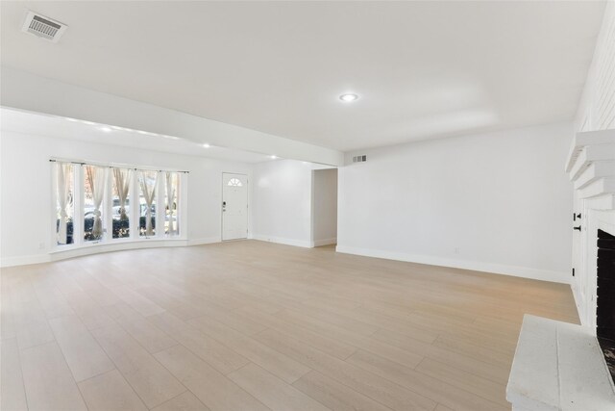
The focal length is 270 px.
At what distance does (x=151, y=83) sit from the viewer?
2.99 metres

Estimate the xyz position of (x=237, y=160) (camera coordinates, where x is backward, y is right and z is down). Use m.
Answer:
(-8.91, -2.29, -1.48)

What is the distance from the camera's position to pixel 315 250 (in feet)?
24.3

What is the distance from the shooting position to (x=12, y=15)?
1927mm

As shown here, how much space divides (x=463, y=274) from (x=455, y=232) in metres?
0.87

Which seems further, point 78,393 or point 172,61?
point 172,61

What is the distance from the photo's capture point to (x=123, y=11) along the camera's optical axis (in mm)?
1872

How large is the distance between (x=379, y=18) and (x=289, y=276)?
12.9 ft

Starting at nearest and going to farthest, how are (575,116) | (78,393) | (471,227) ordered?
(78,393), (575,116), (471,227)

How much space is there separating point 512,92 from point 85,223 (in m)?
8.69

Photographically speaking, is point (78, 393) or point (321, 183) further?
point (321, 183)

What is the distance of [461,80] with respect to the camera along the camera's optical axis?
288cm

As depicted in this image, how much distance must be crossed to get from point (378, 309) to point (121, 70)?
12.5 ft

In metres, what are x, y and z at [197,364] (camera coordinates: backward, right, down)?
(-2.19, -0.89, 1.28)

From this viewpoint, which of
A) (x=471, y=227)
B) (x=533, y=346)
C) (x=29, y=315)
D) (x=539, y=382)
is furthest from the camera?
(x=471, y=227)

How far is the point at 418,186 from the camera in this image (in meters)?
5.82

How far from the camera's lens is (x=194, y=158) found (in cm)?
819

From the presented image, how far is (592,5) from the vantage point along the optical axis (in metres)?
1.81

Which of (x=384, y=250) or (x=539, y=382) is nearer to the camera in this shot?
(x=539, y=382)

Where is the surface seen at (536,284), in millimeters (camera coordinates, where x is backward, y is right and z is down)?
(-4277, 3615, 1243)

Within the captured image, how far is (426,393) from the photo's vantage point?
1.84 meters

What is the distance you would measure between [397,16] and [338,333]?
2.74m

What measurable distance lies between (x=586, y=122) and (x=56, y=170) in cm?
901
